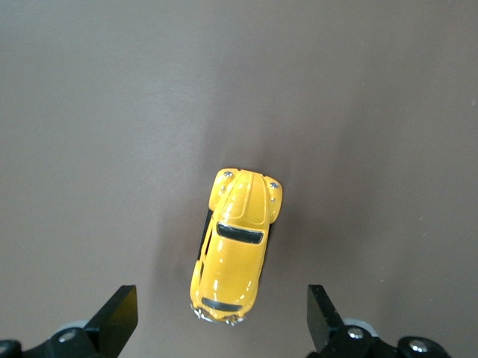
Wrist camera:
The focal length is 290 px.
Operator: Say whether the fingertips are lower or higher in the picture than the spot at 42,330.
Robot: higher
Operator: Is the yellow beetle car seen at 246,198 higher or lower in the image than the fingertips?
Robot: higher
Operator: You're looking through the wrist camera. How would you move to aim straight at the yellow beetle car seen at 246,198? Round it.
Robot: right by 1 centimeter; up by 5 centimeters
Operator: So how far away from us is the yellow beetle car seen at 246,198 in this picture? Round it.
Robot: 19 centimeters
